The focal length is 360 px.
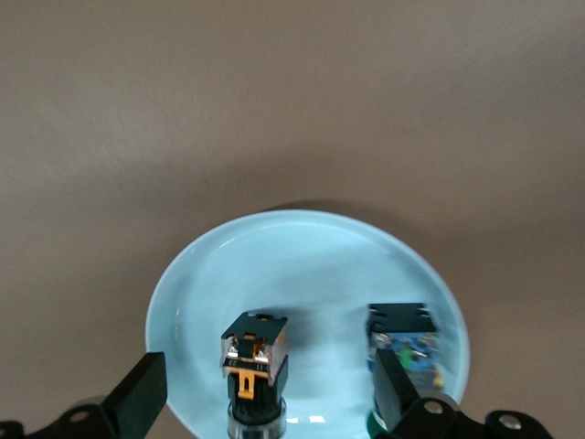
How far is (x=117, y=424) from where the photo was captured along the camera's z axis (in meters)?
0.109

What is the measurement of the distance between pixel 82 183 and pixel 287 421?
204 millimetres

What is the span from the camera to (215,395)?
0.244 meters

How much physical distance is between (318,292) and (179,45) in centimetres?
15.4

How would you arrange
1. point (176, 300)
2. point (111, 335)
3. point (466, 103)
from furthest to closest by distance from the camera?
point (111, 335) > point (176, 300) > point (466, 103)

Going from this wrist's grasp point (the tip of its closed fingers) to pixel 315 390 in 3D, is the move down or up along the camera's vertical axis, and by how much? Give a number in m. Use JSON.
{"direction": "down", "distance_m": 0.048}

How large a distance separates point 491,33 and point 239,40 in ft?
0.388

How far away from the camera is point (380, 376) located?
5.44 inches

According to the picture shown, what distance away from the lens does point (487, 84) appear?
168mm

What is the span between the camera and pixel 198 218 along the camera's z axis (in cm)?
20.7

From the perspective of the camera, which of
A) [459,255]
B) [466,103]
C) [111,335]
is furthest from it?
[111,335]

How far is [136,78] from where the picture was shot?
187 millimetres

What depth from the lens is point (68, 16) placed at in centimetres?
18.1

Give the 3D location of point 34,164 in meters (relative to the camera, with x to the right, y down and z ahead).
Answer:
(-0.156, -0.035, 0.209)

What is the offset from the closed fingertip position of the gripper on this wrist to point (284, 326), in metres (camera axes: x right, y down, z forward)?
(0.004, -0.002, 0.044)

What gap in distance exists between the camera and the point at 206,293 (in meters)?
0.220

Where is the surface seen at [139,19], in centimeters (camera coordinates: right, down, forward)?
(-7.9, -10.3, 17.8)

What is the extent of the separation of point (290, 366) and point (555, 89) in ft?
0.691

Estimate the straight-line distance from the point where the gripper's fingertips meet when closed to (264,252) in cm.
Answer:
6.2

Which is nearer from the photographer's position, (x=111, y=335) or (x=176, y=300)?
(x=176, y=300)

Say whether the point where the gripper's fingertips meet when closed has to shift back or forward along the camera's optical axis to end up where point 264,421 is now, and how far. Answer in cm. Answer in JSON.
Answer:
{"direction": "forward", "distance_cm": 2.7}

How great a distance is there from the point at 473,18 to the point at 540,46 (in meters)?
0.033

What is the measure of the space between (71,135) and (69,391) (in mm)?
192

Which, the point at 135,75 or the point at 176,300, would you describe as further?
the point at 176,300

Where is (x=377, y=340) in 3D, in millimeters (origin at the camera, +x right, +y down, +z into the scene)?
(44, 63, 189)

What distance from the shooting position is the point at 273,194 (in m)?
0.197

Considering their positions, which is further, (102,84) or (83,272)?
(83,272)
